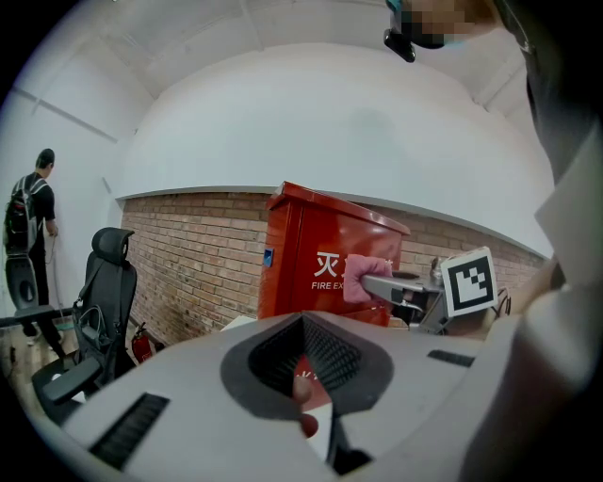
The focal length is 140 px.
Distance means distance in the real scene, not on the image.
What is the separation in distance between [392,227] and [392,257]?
76 millimetres

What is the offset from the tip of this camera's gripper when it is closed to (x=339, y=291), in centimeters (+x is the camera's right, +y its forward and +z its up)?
(6.6, 14.9, -4.1)

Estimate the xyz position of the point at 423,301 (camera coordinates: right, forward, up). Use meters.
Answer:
(0.160, 0.143, -0.078)

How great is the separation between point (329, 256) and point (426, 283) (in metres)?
0.156

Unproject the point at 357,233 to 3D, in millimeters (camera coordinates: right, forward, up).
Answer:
(113, 272, 16)

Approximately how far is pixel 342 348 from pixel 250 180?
0.710m

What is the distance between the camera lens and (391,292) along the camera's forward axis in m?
0.177

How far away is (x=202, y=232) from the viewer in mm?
803

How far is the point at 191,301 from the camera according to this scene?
2.595ft

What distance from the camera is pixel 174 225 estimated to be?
84.5 centimetres

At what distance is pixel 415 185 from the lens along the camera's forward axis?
20.51 inches

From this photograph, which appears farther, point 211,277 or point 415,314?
point 211,277

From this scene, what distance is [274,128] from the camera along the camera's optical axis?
0.621m

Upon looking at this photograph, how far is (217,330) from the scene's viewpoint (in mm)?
754

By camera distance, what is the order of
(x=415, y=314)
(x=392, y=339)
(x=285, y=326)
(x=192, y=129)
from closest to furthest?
1. (x=392, y=339)
2. (x=285, y=326)
3. (x=415, y=314)
4. (x=192, y=129)

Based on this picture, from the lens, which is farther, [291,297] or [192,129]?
[192,129]

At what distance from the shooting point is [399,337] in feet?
0.205

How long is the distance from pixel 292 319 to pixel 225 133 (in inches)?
39.62

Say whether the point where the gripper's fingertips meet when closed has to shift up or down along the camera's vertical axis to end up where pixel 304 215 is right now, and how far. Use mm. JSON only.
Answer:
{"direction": "up", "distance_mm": 98}

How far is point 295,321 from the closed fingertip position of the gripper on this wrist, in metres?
0.018

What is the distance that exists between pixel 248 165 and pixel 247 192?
17.6 centimetres

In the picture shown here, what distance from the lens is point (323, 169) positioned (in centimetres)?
57.9

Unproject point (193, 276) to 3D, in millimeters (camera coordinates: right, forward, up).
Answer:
(-704, 796, -226)

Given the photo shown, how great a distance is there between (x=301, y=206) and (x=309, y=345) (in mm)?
191

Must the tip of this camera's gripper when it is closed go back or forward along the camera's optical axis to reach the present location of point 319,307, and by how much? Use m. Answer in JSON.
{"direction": "forward", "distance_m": 0.134}

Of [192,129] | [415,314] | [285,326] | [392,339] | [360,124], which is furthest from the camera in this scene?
[192,129]

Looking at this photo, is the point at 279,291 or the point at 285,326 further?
the point at 279,291
